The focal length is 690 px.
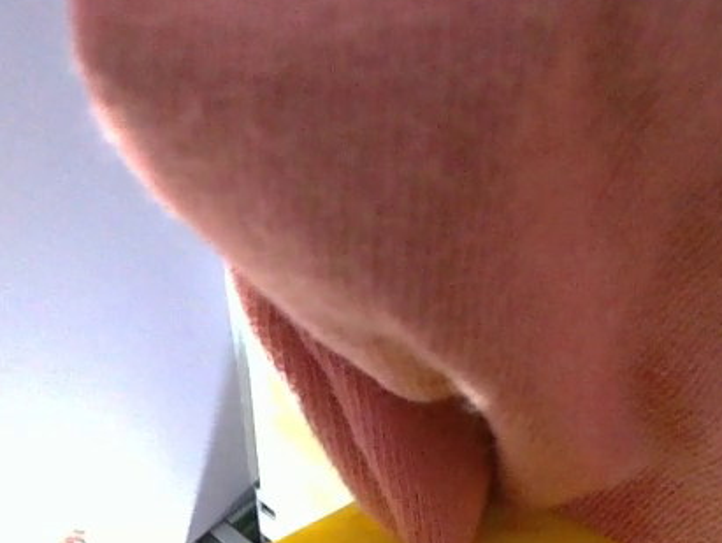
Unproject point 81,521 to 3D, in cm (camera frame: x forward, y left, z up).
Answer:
(30.5, 11.7, -10.5)

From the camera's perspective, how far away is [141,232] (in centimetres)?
25.7

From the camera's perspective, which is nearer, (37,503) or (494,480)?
(494,480)

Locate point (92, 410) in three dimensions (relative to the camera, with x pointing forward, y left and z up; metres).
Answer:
(0.279, 0.103, -0.054)

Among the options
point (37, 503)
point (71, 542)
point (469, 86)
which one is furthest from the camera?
point (71, 542)

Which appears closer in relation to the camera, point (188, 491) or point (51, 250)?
point (51, 250)

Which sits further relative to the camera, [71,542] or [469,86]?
[71,542]

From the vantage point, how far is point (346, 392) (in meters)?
0.077

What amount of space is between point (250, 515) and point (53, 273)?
0.216 m

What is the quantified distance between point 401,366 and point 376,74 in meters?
0.030

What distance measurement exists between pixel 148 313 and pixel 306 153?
0.231 metres

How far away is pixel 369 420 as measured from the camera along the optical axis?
7.7 cm

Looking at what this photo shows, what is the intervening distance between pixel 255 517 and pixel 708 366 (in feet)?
1.157

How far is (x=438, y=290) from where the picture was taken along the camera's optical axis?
6.8cm

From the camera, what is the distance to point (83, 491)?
0.297 metres

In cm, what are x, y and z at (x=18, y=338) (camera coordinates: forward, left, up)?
(23.8, 11.1, -2.2)

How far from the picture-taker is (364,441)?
77 mm

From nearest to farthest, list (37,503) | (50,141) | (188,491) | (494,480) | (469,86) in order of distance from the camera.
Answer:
(469,86) → (494,480) → (50,141) → (37,503) → (188,491)

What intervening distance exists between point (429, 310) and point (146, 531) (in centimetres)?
32.2

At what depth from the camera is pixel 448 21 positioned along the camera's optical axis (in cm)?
5.9

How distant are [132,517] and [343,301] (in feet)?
0.998

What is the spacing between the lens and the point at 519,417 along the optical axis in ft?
0.258

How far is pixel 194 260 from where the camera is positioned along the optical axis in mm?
283
